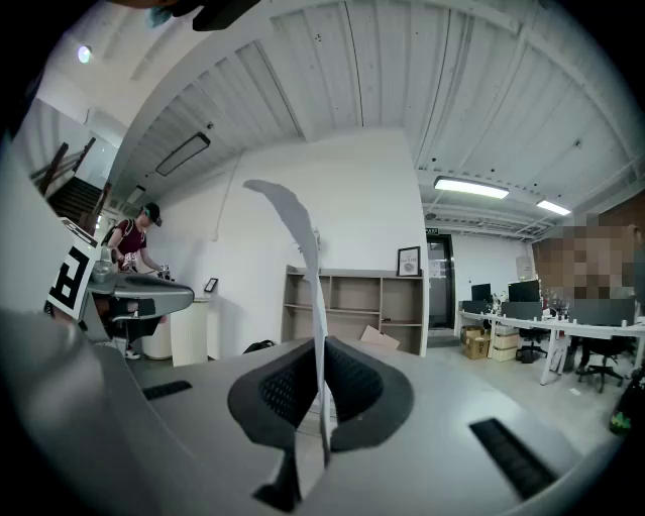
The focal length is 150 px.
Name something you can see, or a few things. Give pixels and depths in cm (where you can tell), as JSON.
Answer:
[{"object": "cardboard box", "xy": [384, 338], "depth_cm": 77.3}, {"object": "sheet", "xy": [306, 252]}, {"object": "person", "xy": [136, 241]}]

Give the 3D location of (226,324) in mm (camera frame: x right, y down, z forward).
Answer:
(-933, 647, 1273)

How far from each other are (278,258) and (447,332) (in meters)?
4.166

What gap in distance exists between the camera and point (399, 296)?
984 mm

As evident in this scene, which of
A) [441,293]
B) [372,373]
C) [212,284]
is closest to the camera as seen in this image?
[372,373]

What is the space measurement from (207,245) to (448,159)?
353.8 centimetres

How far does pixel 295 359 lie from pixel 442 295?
4.547 metres

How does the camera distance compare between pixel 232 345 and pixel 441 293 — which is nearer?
pixel 232 345

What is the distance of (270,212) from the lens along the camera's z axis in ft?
4.660

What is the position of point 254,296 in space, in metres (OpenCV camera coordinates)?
(-0.596, 0.338, 1.260)

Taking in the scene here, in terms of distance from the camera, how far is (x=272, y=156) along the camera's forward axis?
1.650m

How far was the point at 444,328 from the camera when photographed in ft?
9.773

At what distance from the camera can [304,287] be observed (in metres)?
1.178

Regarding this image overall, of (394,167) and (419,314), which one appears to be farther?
(394,167)

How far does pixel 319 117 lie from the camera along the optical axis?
1403 millimetres

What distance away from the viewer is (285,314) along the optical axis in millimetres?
1050

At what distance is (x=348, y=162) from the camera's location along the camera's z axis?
4.439 feet

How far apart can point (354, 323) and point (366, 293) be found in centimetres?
23.3
